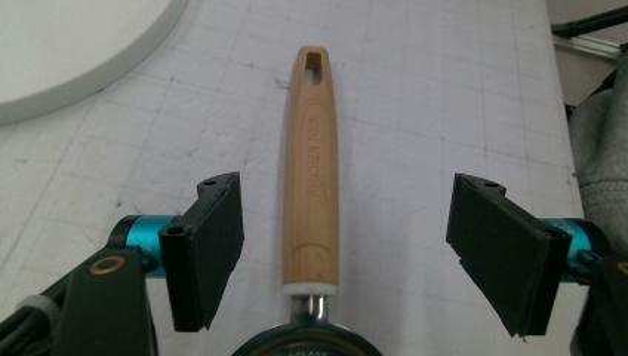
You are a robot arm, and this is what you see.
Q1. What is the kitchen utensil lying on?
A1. The utensil is lying on a white surface marked with faint grid lines.

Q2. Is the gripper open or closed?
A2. It is open.

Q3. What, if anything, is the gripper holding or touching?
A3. The gripper isn't holding anything.

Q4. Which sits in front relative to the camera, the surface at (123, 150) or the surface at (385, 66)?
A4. The surface at (123, 150).

